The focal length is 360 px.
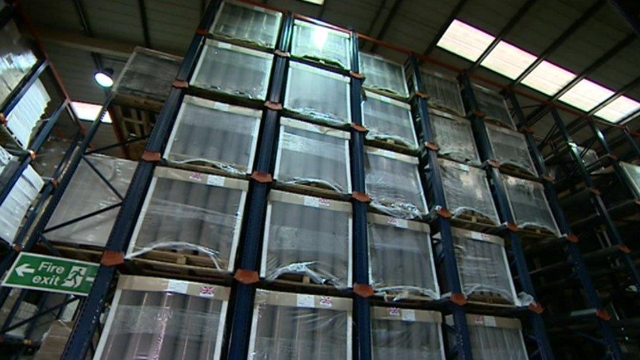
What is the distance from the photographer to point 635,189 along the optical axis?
757cm

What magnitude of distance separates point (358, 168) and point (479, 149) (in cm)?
319

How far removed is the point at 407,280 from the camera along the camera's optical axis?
183 inches

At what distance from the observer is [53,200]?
4.55 meters

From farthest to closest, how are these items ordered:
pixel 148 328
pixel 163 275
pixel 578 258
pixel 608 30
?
pixel 608 30 → pixel 578 258 → pixel 163 275 → pixel 148 328

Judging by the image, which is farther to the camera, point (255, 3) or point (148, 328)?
point (255, 3)

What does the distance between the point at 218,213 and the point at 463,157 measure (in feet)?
15.1

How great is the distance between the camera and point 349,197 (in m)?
4.95

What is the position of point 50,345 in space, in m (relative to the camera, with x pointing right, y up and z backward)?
(-3.30, -2.03, -4.35)

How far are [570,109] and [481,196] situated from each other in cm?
540

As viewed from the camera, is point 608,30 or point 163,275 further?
point 608,30

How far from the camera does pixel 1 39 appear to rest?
20.8 ft

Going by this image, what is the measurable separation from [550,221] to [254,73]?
583 cm

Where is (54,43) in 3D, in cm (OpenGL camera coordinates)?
(-640, 329, -858)

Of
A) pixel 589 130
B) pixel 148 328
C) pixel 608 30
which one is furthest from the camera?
pixel 589 130

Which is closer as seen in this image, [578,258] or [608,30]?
[578,258]

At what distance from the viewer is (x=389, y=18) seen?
877 centimetres

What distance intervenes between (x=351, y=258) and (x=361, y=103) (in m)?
3.06

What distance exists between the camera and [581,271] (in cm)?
607

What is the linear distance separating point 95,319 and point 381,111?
204 inches

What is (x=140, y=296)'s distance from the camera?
348 centimetres

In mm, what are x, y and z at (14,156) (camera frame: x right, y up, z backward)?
(-5571, 430, -6473)

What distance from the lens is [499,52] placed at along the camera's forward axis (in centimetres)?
927
